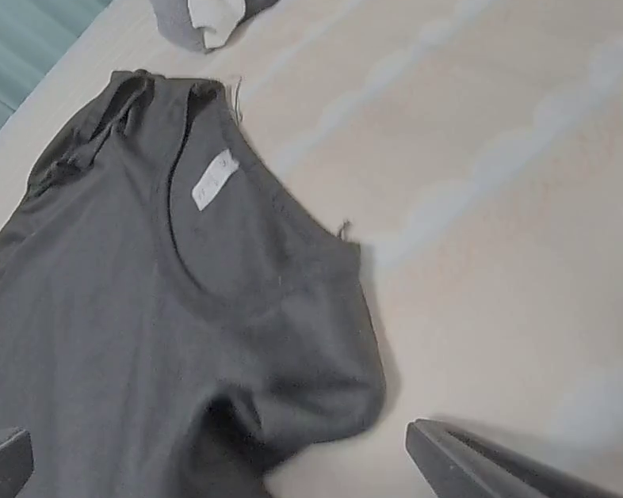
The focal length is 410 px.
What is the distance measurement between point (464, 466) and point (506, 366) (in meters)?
0.037

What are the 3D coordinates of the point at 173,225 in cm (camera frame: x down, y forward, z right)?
(-1.2, 21.0, -7.2)

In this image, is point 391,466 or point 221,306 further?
point 221,306

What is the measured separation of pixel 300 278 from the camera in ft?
0.473

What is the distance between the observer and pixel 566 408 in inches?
3.63

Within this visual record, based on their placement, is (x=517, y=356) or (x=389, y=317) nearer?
(x=517, y=356)

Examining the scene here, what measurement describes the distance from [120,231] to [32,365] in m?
0.108

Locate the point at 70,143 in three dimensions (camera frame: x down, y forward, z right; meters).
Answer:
(-0.097, 0.325, -0.217)

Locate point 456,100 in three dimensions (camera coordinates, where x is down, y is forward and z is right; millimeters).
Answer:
(-56, 156, 58)

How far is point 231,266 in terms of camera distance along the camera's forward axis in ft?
0.570

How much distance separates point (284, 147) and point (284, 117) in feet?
0.073

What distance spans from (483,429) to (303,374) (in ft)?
0.178

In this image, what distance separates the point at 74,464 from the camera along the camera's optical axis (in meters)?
0.160

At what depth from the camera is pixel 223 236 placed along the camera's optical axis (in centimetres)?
18.6

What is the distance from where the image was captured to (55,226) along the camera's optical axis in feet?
0.967

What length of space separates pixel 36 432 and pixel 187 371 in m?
0.121

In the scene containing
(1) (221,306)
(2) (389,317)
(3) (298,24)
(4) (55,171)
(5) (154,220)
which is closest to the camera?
(2) (389,317)

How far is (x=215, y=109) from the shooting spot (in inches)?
9.77

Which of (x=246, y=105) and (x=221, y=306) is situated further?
(x=246, y=105)

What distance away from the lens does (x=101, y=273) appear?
0.226 metres

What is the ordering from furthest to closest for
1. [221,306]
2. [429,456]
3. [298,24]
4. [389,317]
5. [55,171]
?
[55,171]
[298,24]
[221,306]
[389,317]
[429,456]

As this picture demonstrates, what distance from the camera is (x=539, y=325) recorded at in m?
0.105

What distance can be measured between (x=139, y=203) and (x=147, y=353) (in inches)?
4.30
